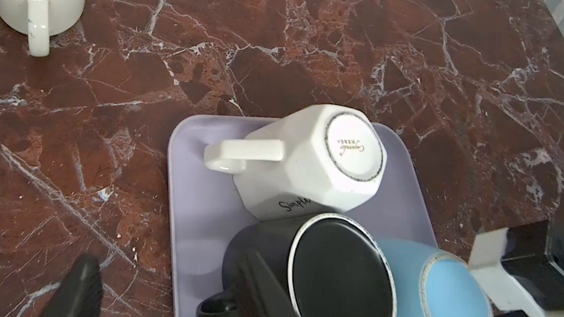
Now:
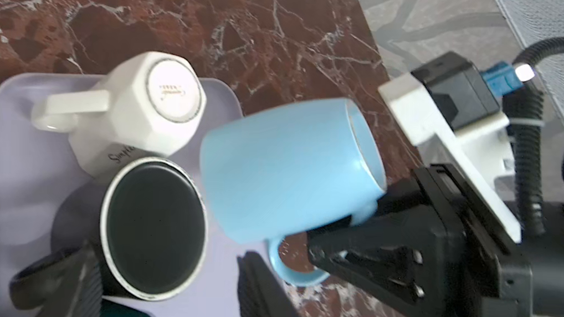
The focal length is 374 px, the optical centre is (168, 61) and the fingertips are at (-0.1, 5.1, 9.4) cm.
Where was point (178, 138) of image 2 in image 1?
[359, 196]
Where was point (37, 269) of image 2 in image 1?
[222, 305]
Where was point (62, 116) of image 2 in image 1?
[234, 161]
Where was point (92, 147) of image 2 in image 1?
[261, 192]
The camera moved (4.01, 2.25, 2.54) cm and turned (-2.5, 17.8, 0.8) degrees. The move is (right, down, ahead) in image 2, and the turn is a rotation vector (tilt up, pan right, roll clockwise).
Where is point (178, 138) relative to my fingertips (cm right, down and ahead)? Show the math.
Same point in image 1: (359, 196)
Lens distortion: small
Corrected for the turn = (359, 196) rotated by (2.5, -17.8, -0.8) degrees = (229, 164)
Shift in x = 229 - 178 = 51 px
Pixels from centre = 229 - 168 = 61 px
Depth = (focal length × move right - pixels from centre × move ahead) / shift = (374 × 4.01 - 61 × 2.54) / 51 = (1499.74 - 154.94) / 51 = 1344.8 / 51 = 26.4 cm
Right of the camera ≈ 0.7 cm
Down from the camera ≈ 5.1 cm
From the fingertips = (right, down, depth) - fingertips = (0.7, 5.1, 26.4) - (-0.1, 5.1, 9.4) = (0.8, 0.0, 17.0) cm
If I closed now, would that point be between the fingertips? no
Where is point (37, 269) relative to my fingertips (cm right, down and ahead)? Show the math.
Same point in image 1: (222, 305)
Lens distortion: small
Corrected for the turn = (222, 305) rotated by (2.5, -17.8, -0.8) degrees = (108, 283)
Shift in x = 108 - 37 = 71 px
Pixels from centre = 108 - 168 = -60 px
Depth = (focal length × move right - pixels from centre × move ahead) / shift = (374 × 4.01 - (-60) × 2.54) / 71 = (1499.74 - (-152.4)) / 71 = 1652.14 / 71 = 23.3 cm
Right of the camera ≈ -8.1 cm
Down from the camera ≈ 12.2 cm
From the fingertips = (right, down, depth) - fingertips = (-8.1, 12.2, 23.3) - (-0.1, 5.1, 9.4) = (-8.0, 7.1, 13.9) cm
If I closed now, would that point be between the fingertips? no
